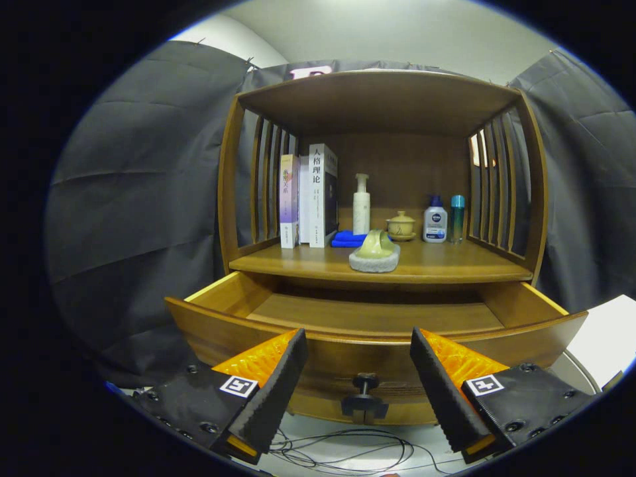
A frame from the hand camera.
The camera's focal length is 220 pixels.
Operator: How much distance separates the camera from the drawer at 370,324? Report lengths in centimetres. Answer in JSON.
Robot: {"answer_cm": 33.3}
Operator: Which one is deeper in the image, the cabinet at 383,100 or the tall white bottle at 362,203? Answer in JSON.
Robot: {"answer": "tall white bottle"}
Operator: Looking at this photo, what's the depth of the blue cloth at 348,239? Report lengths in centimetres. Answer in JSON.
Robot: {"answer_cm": 48.0}
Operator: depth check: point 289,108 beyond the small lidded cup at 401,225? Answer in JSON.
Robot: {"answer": false}
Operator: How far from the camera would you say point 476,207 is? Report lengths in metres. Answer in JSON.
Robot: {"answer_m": 0.480}
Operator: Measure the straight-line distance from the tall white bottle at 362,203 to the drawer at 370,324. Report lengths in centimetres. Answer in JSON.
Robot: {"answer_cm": 32.8}
